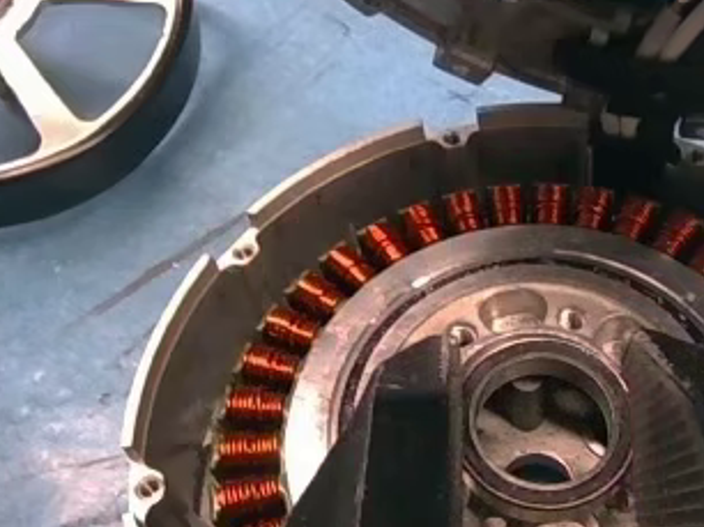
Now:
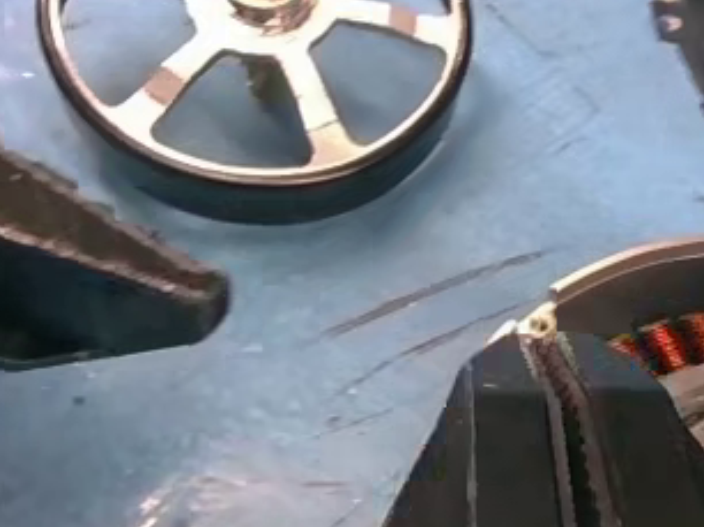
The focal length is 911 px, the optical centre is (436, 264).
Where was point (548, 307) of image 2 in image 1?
[252, 233]
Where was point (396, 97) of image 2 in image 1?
[142, 66]
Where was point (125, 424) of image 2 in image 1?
out of view
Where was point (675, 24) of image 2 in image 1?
out of view
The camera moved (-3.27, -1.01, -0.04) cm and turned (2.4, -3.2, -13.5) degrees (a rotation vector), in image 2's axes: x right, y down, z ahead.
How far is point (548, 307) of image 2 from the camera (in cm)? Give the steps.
Match in image 1: (252, 233)
Lens distortion: small
Corrected for the turn = (252, 233) rotated by (-2.4, 3.2, 13.5) degrees = (312, 235)
Disparity in x = 312 - 548 = -236 px
Pixels from centre = 312 - 436 = -124 px
Depth = (focal length * move right - pixels from centre * move ahead) / disparity = (911 * (-3.27) - (-124) * (-0.04)) / (-236) = (-2978.97 - 4.96) / (-236) = -2983.93 / (-236) = 12.6 cm
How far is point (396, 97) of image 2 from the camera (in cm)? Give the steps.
Match in image 1: (142, 66)
Lens distortion: small
Corrected for the turn = (142, 66) rotated by (-2.4, 3.2, 13.5) degrees = (248, 52)
Disparity in x = 248 - 396 = -148 px
Pixels from centre = 248 - 436 = -188 px
Depth = (focal length * move right - pixels from centre * move ahead) / disparity = (911 * (-3.27) - (-188) * (-0.04)) / (-148) = (-2978.97 - 7.52) / (-148) = -2986.49 / (-148) = 20.2 cm
